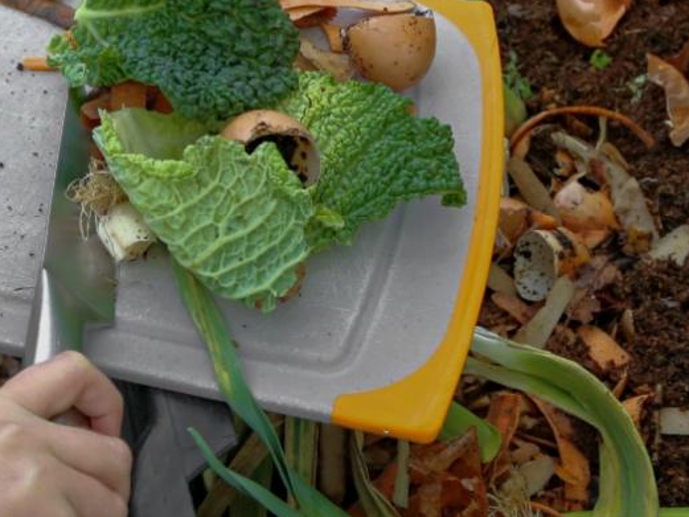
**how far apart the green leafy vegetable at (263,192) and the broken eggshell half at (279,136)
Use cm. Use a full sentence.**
The distance of the green leafy vegetable at (263,192) from the broken eggshell half at (279,136) is about 4.3 centimeters.

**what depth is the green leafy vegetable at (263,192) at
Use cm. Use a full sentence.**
The green leafy vegetable at (263,192) appears at a camera distance of 85.4 centimeters.

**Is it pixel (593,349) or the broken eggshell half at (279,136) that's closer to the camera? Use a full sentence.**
From the camera's viewpoint, the closer of pixel (593,349) and the broken eggshell half at (279,136) is the broken eggshell half at (279,136).

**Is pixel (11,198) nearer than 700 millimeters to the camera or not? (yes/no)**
No.

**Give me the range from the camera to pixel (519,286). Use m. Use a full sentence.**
From where the picture was taken, pixel (519,286) is about 1.053 meters away.

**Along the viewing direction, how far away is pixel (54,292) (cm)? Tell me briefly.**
The z-distance from the camera to pixel (54,292) is 85.4 centimeters.

